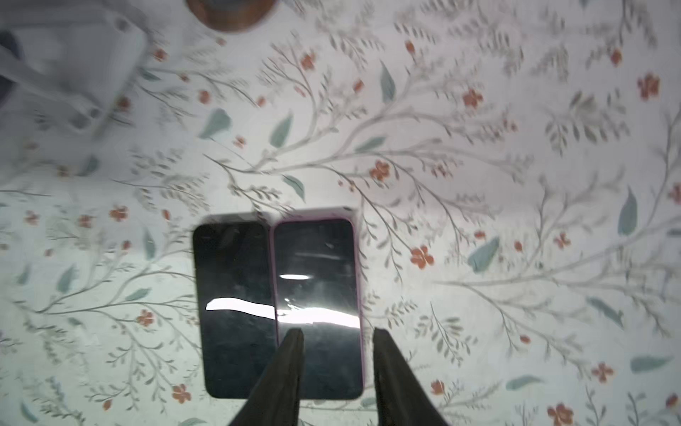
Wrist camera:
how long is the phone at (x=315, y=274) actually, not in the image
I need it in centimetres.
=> Around 14.3 cm.
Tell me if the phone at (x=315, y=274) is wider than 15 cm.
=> No.
